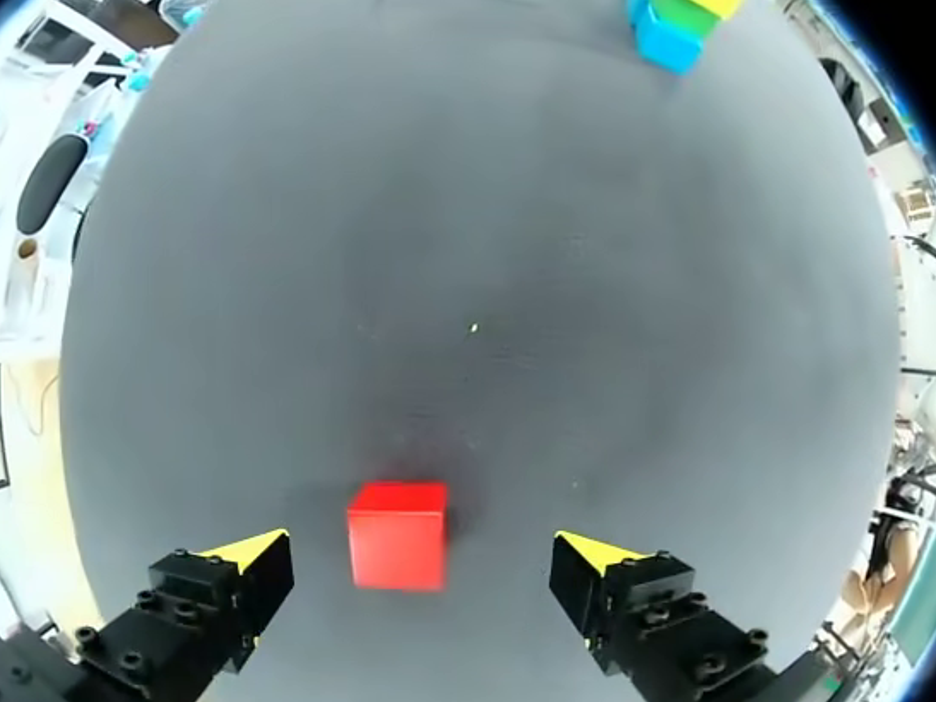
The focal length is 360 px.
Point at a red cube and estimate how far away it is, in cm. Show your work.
Location: (396, 517)
Opposite edges: (349, 536), (444, 536)
Size in the image = 444 − 349 = 95 px
Actual size ≈ 3.0 cm
Depth = focal length × actual size ÷ size in the image = 360 × 3.0 ÷ 95 = 11.4 cm
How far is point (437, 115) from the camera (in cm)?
11.6
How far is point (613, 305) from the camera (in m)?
0.118
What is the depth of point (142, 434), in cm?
14.7
